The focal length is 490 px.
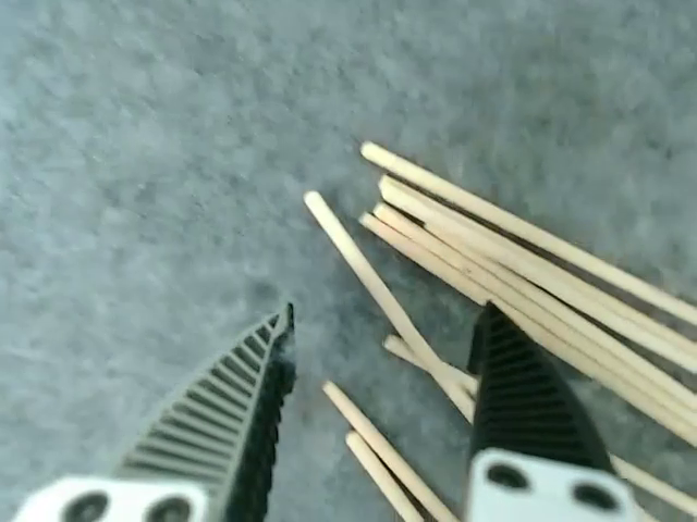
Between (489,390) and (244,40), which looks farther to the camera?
(244,40)

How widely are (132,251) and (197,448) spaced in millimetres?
92

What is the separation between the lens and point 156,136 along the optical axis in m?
0.155

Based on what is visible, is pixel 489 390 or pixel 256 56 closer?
pixel 489 390

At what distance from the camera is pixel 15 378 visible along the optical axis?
0.543 feet

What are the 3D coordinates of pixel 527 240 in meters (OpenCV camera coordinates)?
(0.060, -0.005, 0.157)

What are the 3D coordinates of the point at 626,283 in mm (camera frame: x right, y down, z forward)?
(92, 8, 160)

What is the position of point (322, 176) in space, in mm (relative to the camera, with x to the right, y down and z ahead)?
(-5, -26, 158)

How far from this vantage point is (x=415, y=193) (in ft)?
0.504

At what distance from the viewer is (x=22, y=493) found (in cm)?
17.3

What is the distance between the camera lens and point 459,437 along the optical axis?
17.4 centimetres

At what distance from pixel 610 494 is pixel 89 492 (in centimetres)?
7.5

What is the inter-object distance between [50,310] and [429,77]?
0.467 ft

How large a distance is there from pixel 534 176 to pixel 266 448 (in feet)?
0.384

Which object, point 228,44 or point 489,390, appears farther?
point 228,44

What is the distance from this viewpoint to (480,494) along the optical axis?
0.233 ft

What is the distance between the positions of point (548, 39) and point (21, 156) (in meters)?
0.167

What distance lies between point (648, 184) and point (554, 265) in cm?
4.2

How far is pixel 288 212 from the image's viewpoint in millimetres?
160

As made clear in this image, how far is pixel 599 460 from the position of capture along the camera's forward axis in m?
0.081

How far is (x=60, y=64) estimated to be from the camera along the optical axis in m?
0.151
